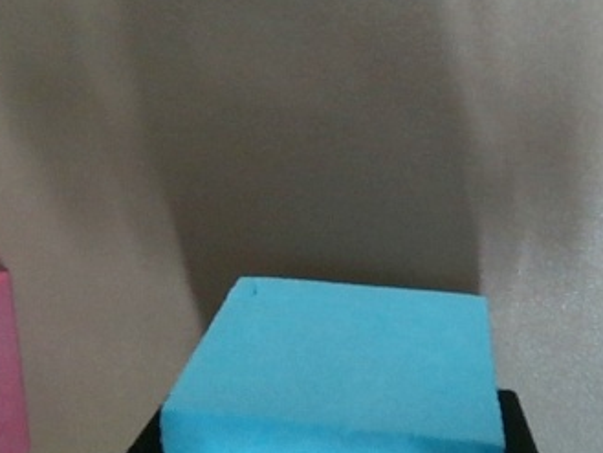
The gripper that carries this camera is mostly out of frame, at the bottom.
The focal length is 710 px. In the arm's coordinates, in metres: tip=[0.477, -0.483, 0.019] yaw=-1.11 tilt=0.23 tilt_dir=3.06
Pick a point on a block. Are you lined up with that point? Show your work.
Block: at (336, 442)
Where the gripper would land: (344, 443)
Error right in the image ≈ 0.006 m
Error up in the image ≈ 0.028 m
Image right, in the arm's axes = (cos(yaw), sin(yaw)) = (cos(-1.11), sin(-1.11)) = (0.445, -0.896)
Image up, in the arm's axes = (-sin(yaw), cos(yaw)) = (0.896, 0.445)
Move = error right × image right + error up × image up = 0.006 × (0.445, -0.896) + 0.028 × (0.896, 0.445) = (0.028, 0.007) m
Target = tip + move = (0.477, -0.483) + (0.028, 0.007) = (0.505, -0.476) m
Length of the move = √(0.028² + 0.007²) = 0.029 m
Lined up (within 0.02 m)? 0.029 ≥ 0.02, so no
